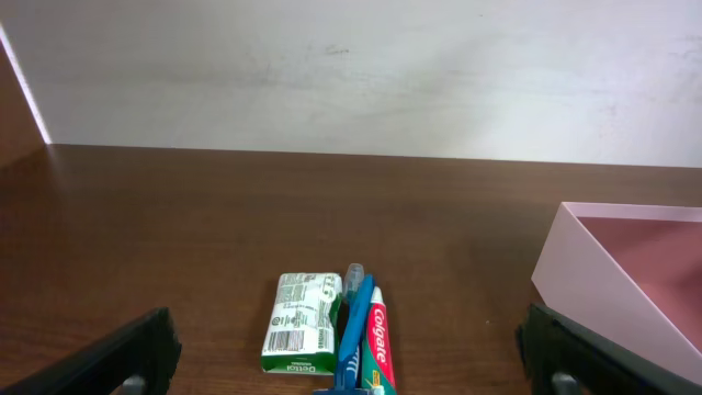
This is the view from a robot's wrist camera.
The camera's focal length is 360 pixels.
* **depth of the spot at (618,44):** 0.527 m.
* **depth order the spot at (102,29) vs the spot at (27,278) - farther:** The spot at (102,29).
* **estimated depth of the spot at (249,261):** 0.373 m.
